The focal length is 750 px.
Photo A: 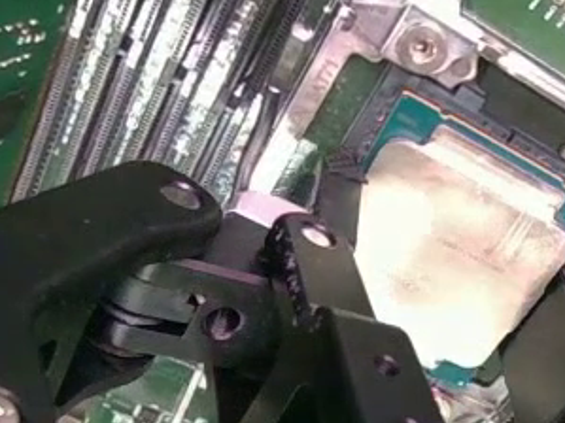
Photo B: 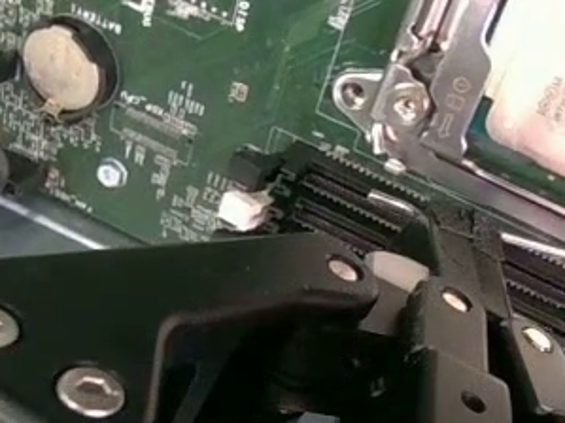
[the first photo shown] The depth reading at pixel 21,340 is 7.3 cm.
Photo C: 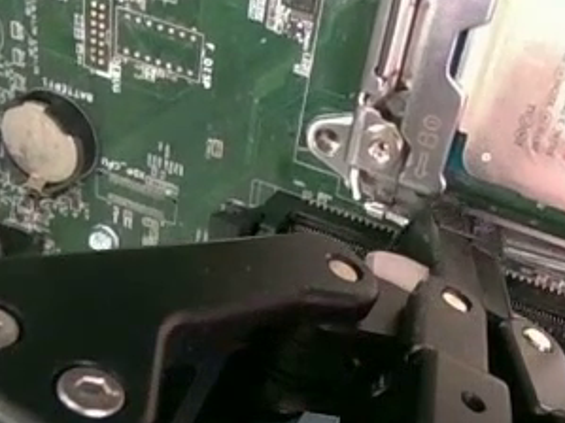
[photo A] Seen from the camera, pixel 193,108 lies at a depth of 14.5 cm.
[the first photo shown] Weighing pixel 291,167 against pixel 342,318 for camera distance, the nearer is pixel 342,318.
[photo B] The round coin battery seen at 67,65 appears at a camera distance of 18.4 cm.
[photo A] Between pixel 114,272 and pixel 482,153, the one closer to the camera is pixel 114,272.
